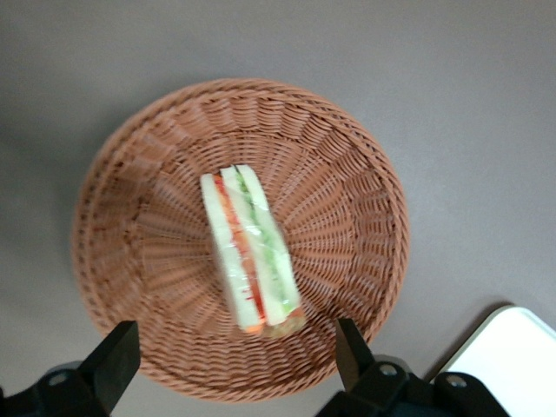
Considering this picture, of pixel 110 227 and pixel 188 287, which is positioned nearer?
pixel 110 227

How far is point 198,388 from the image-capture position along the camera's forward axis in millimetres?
311

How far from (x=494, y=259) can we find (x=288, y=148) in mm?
270

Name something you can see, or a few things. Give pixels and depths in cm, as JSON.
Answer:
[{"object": "round reddish-brown wicker basket", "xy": [347, 173], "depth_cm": 31.7}, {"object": "cream tray", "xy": [512, 347], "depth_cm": 40.6}, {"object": "sandwich", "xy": [253, 260], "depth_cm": 26.0}]

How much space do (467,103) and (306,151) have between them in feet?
0.571

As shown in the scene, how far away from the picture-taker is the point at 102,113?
0.993 feet

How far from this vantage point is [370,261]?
1.095 ft

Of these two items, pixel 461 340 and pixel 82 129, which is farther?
pixel 461 340

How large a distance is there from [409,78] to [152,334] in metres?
0.350

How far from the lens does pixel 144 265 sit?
0.323m

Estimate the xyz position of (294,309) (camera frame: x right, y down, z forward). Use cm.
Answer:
(1.2, 8.0, 28.0)

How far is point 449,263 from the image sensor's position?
0.377 meters

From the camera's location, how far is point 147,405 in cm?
37.0

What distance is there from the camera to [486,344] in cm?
39.9

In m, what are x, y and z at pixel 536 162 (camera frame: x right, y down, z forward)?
(0.277, -0.055, 0.362)

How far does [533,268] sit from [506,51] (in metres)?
0.243

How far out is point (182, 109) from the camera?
26.2 centimetres

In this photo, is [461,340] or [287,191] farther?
[461,340]
